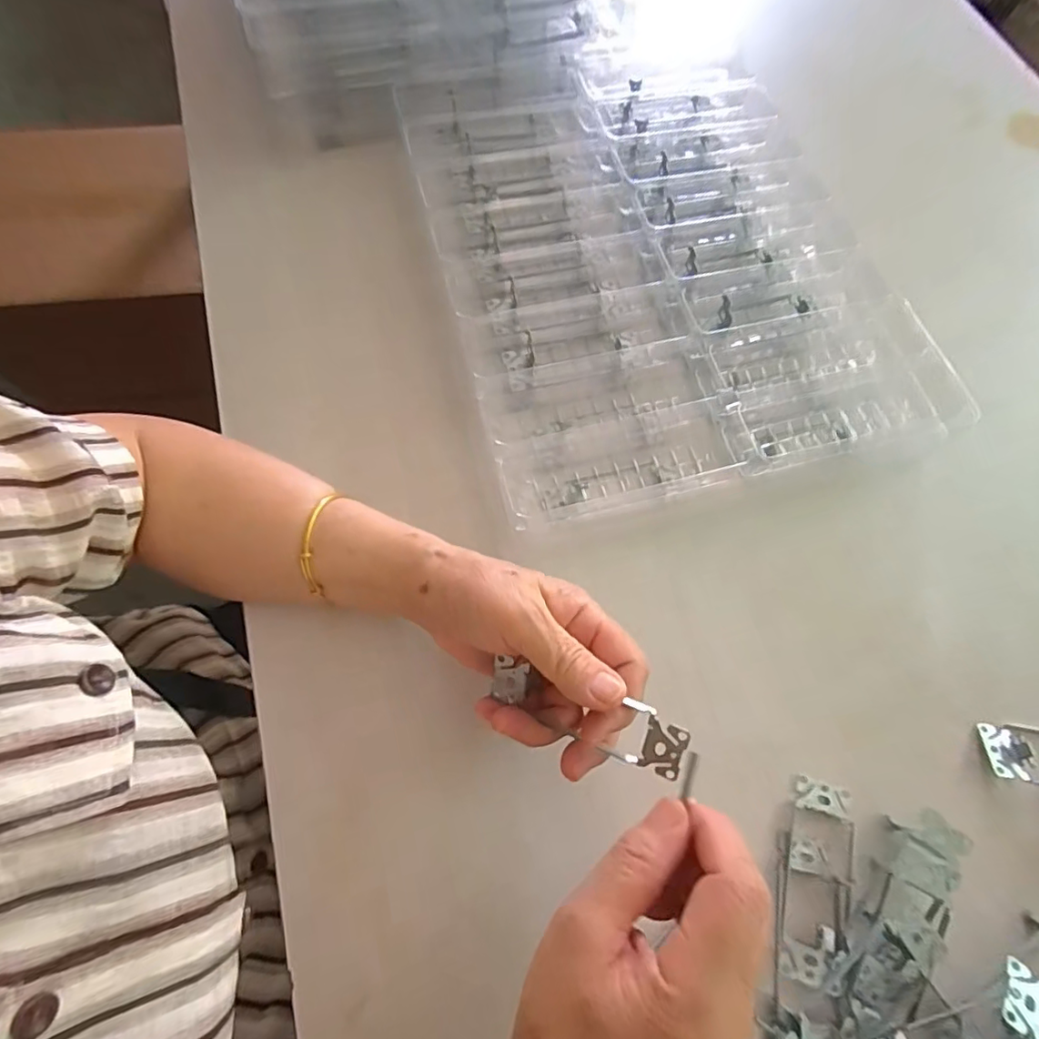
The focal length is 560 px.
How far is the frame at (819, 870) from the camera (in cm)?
32.2
